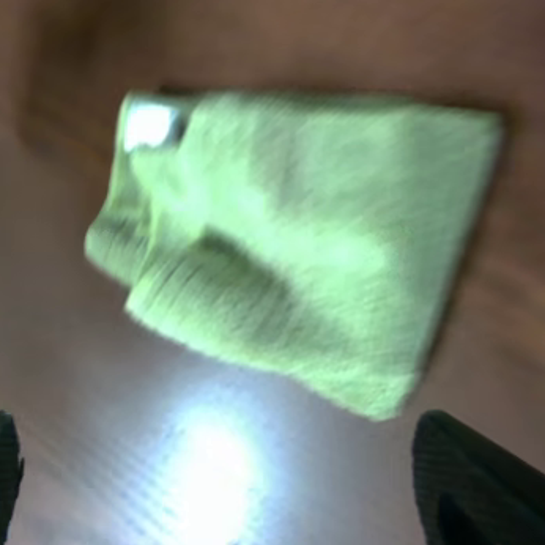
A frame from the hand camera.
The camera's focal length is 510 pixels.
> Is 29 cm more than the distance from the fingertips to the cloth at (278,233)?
yes
